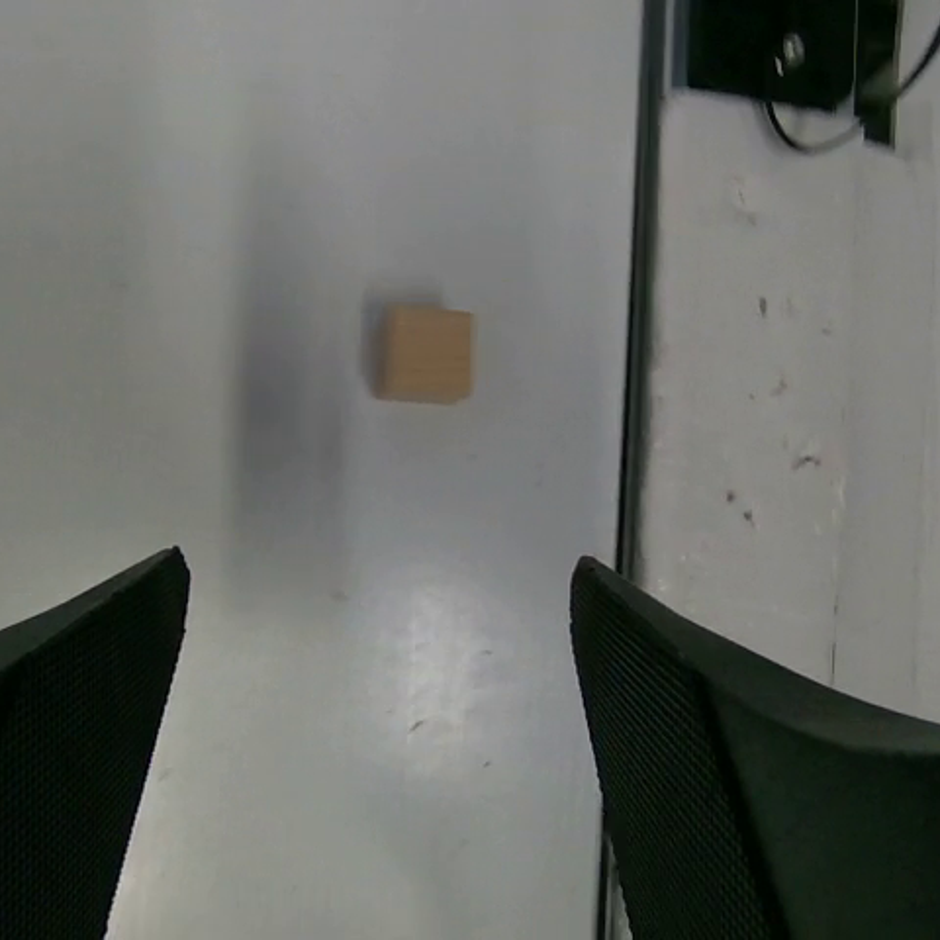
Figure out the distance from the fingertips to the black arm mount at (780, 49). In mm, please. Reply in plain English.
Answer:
Measured from the fingertips, the black arm mount at (780, 49) is 286 millimetres away.
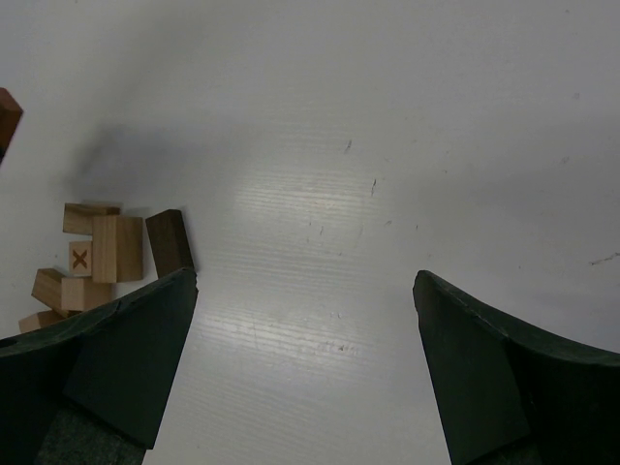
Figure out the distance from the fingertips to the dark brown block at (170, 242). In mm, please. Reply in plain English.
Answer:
Measured from the fingertips, the dark brown block at (170, 242) is 213 millimetres away.
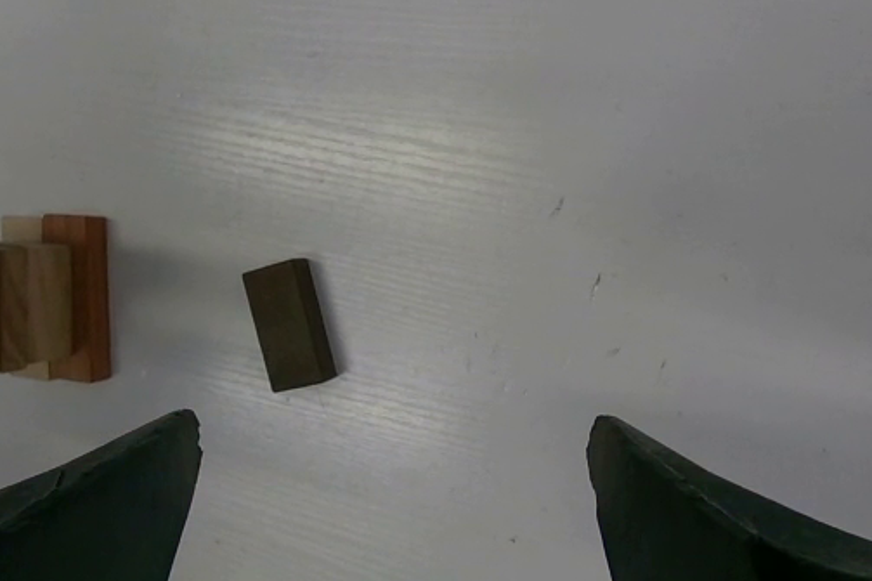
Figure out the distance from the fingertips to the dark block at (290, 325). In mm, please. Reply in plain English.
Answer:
Measured from the fingertips, the dark block at (290, 325) is 183 millimetres away.
